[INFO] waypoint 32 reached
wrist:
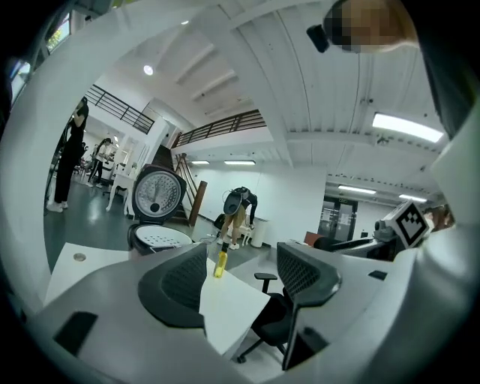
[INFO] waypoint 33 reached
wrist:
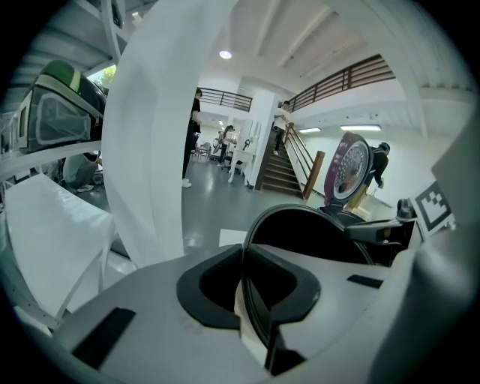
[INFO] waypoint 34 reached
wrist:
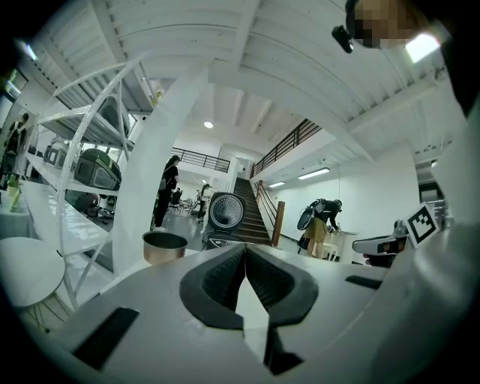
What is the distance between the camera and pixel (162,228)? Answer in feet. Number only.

6.5

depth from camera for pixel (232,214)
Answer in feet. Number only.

2.6

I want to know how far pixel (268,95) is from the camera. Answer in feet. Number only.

4.0

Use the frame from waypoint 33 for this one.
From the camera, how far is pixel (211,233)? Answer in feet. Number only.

3.6

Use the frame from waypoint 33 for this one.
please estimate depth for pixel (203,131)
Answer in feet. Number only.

16.0

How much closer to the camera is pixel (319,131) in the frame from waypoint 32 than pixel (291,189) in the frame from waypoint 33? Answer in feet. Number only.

3.3

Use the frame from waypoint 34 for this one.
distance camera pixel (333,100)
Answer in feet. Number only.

3.7

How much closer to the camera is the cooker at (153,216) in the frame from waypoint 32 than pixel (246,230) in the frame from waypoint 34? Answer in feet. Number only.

8.8

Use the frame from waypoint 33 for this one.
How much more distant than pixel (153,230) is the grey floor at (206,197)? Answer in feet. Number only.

4.6

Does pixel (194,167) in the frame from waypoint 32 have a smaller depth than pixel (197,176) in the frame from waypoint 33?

Nope

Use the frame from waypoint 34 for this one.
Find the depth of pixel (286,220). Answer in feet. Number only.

14.1

